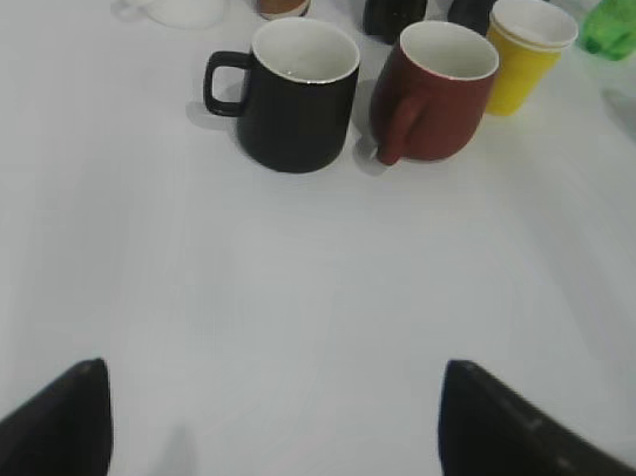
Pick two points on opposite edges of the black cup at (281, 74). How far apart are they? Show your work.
True span ≈ 11.4 cm
Opposite edges: (263, 165), (293, 17)
Span in the image = sqrt((293 - 263)^2 + (165 - 17)^2) = 151 px
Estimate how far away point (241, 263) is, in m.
0.392
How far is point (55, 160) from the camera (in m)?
0.434
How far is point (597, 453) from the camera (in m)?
0.083
